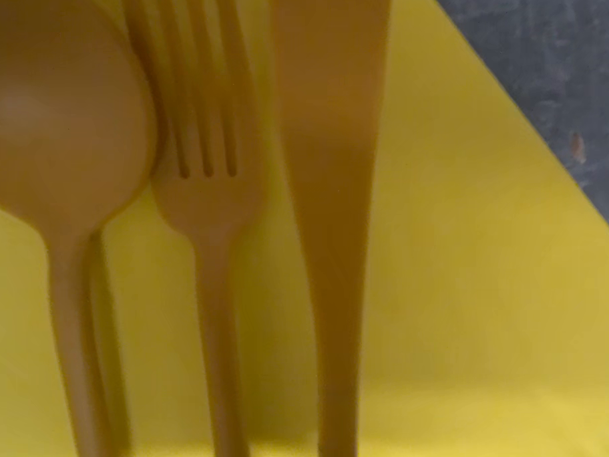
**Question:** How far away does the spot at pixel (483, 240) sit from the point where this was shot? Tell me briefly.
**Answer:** 101 millimetres from the camera.

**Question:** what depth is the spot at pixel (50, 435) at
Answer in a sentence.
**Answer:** It's 109 millimetres away.

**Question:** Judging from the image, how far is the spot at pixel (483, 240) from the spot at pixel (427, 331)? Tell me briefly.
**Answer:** Roughly 24 millimetres in a straight line.

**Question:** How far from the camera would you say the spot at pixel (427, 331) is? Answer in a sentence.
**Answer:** The depth is 105 millimetres.

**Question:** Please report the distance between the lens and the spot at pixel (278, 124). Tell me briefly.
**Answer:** Somewhere near 88 millimetres.

